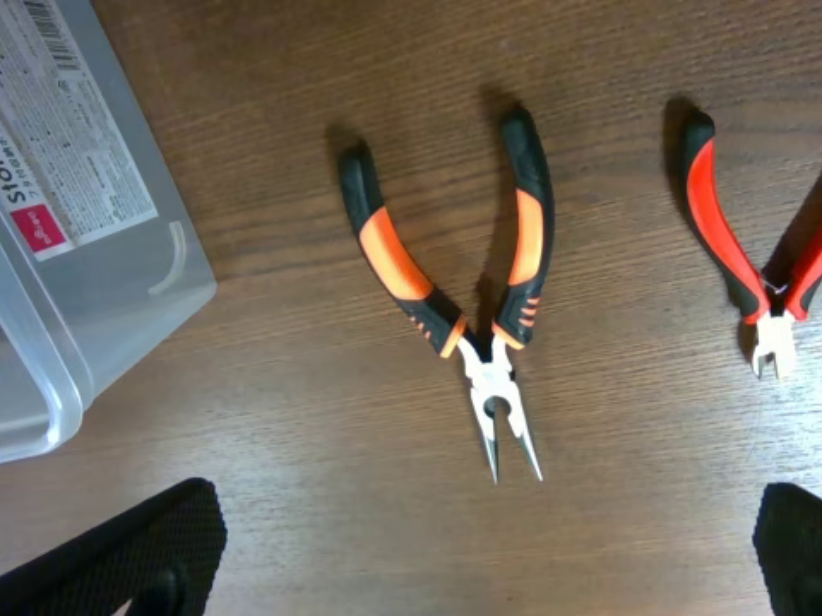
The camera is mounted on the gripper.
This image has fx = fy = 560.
If an outpainting tool extended the scene outward past the white label at pixel <72, 197>, away from the pliers at pixel <437, 317>, which border would grow, left or right? Answer: Left.
Is the x-value of the pliers at pixel <437, 317> larger than that of the white label at pixel <72, 197> in the image? Answer: Yes.
